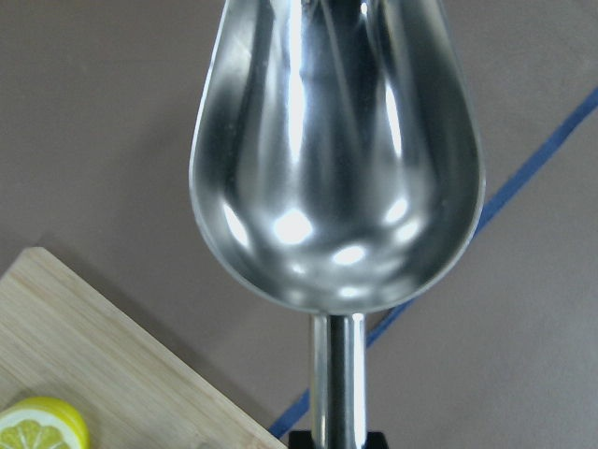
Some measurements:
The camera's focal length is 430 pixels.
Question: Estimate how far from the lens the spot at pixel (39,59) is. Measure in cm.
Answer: 28.1

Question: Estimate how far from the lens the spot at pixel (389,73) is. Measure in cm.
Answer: 13.2

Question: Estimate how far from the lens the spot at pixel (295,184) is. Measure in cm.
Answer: 12.6

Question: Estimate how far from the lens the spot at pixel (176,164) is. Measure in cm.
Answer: 28.2

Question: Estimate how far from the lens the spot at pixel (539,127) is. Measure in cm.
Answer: 28.5

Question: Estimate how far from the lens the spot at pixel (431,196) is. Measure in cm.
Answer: 12.7

